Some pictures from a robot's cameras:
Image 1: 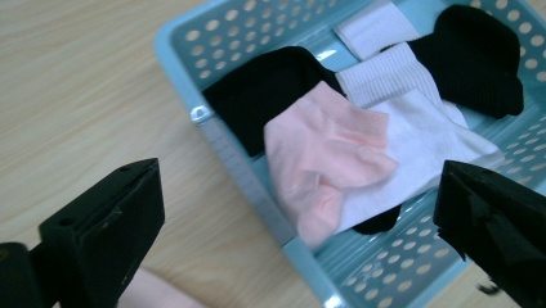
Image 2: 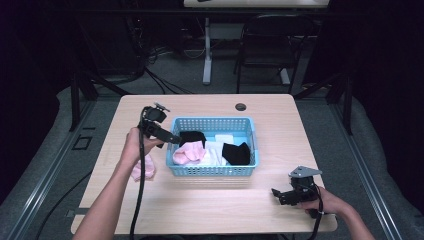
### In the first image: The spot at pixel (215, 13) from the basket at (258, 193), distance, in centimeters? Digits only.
12.0

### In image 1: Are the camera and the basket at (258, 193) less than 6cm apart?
No

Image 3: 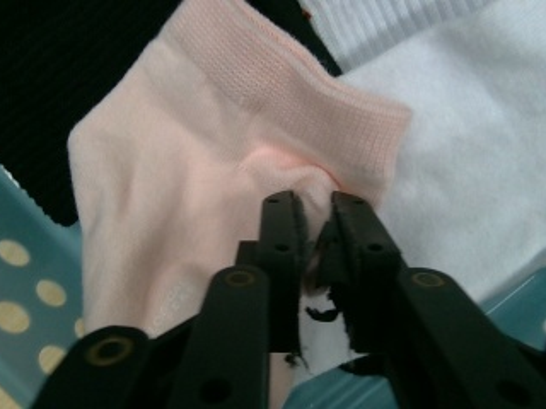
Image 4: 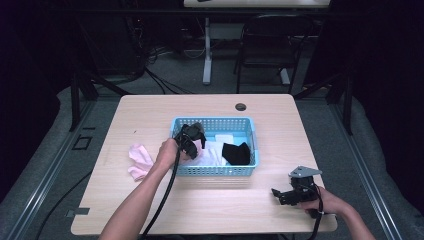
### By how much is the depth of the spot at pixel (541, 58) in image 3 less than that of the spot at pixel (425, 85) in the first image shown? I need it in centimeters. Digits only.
14.7

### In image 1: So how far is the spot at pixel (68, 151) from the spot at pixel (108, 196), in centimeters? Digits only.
20.6

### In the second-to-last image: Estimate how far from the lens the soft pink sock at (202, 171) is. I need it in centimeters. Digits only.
9.3

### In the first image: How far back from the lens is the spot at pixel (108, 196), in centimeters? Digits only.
6.6

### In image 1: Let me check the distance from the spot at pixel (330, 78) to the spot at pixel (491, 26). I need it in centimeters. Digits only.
16.5

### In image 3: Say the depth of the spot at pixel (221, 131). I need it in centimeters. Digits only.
9.1

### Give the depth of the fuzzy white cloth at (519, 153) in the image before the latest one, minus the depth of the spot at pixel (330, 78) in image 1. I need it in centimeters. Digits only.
-14.4

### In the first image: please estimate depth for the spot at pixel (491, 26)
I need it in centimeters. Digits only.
25.9

